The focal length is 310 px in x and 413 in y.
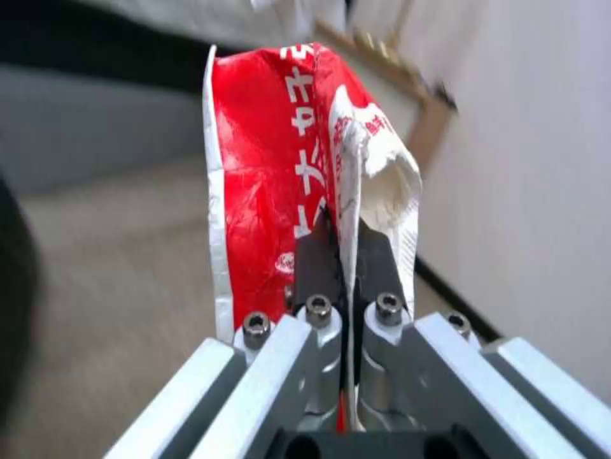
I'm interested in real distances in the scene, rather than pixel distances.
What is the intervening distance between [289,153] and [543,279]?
1068mm

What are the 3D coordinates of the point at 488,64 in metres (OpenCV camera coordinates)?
(0.548, -0.379, 0.934)

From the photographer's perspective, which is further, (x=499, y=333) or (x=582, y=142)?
(x=499, y=333)

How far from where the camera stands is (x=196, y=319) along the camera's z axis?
60.9 cm

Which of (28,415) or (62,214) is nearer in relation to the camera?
(28,415)

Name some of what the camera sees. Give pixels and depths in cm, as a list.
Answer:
- snack bag (266,191): 14.8 cm

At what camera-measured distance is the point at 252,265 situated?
14.2 cm

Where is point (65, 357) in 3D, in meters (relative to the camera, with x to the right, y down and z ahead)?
(-0.357, 0.139, 0.459)

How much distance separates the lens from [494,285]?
1.009 meters

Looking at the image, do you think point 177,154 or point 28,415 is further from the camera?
point 177,154

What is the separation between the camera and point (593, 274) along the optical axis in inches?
33.78

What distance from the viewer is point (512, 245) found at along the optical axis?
962 mm

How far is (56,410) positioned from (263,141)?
45.9 centimetres

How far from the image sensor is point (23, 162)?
0.577 metres

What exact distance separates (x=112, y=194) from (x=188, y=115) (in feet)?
0.832

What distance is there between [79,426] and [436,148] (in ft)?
3.314

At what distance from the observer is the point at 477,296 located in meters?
1.045

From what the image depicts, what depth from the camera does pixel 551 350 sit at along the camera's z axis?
3.091 feet
